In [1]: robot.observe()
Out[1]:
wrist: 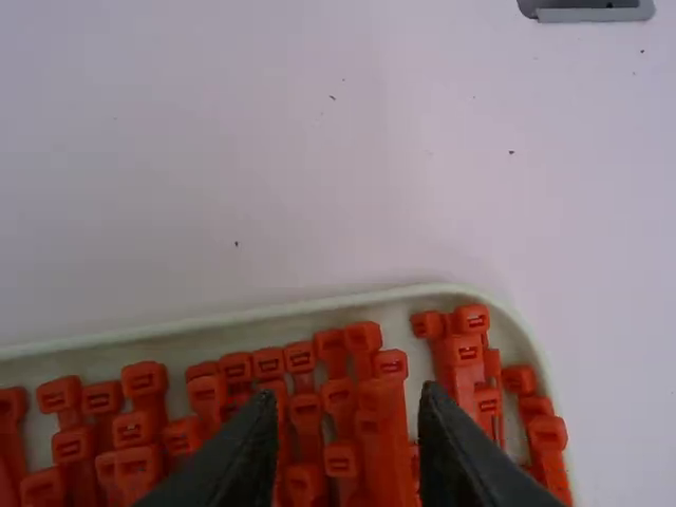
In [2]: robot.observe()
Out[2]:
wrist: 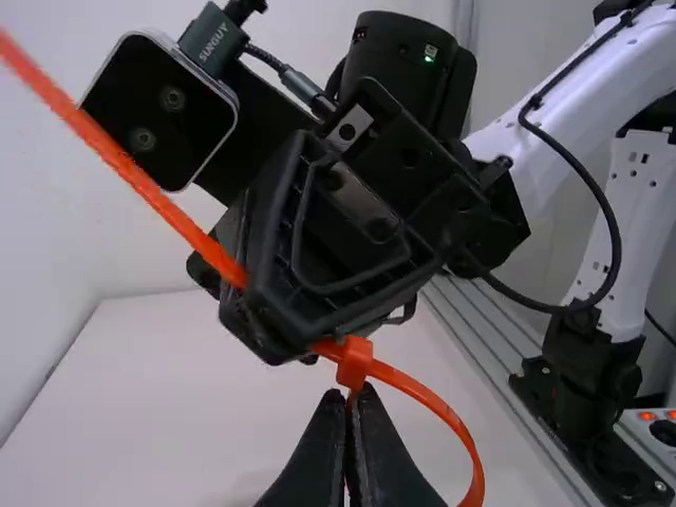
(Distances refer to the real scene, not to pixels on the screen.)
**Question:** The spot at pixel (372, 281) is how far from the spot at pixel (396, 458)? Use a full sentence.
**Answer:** The spot at pixel (396, 458) and the spot at pixel (372, 281) are 0.051 m apart.

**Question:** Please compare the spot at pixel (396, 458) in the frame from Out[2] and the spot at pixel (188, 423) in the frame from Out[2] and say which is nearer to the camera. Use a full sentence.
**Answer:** Between the spot at pixel (396, 458) in the frame from Out[2] and the spot at pixel (188, 423) in the frame from Out[2], the one more in the foreground is the spot at pixel (396, 458) in the frame from Out[2].

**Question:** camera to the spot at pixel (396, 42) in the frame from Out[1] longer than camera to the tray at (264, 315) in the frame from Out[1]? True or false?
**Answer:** true

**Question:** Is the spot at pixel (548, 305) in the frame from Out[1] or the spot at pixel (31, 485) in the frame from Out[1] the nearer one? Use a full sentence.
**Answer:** In the depth comparison of the spot at pixel (548, 305) in the frame from Out[1] and the spot at pixel (31, 485) in the frame from Out[1], the closer one is the spot at pixel (31, 485) in the frame from Out[1].

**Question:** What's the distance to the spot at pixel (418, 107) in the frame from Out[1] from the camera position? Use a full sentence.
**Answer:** The estimated depth of the spot at pixel (418, 107) in the frame from Out[1] from the camera is 0.156 m.

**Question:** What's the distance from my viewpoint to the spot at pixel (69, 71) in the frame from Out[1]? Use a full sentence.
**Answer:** From the lens, the spot at pixel (69, 71) in the frame from Out[1] is about 0.136 m away.

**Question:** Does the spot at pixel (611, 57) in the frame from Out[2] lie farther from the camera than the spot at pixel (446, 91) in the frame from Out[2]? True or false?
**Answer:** true

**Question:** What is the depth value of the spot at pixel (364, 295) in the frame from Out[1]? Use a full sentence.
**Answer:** The depth of the spot at pixel (364, 295) in the frame from Out[1] is 0.126 m.

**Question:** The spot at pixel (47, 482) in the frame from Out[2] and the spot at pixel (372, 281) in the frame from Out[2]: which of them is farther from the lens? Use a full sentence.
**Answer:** Of the spot at pixel (47, 482) in the frame from Out[2] and the spot at pixel (372, 281) in the frame from Out[2], the camera is farther from the spot at pixel (47, 482) in the frame from Out[2].

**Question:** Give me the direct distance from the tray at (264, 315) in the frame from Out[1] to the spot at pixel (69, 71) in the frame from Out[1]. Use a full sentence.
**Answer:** The real-world distance between the tray at (264, 315) in the frame from Out[1] and the spot at pixel (69, 71) in the frame from Out[1] is approximately 0.105 m.

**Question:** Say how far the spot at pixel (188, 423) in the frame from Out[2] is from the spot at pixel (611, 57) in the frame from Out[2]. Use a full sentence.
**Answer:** The vector from the spot at pixel (188, 423) in the frame from Out[2] to the spot at pixel (611, 57) in the frame from Out[2] has a length of 0.609 m.

